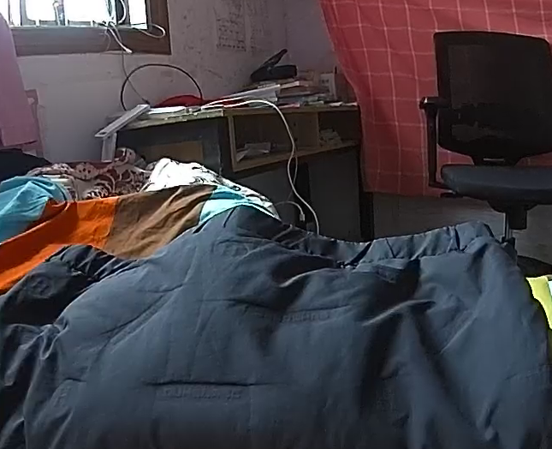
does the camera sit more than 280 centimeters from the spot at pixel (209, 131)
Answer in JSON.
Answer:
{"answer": false}
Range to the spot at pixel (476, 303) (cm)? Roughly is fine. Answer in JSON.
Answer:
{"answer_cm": 37}
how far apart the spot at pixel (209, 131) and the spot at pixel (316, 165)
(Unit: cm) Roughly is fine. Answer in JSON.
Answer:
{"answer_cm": 107}
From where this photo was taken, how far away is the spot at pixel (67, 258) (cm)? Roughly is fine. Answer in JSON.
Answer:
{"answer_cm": 53}
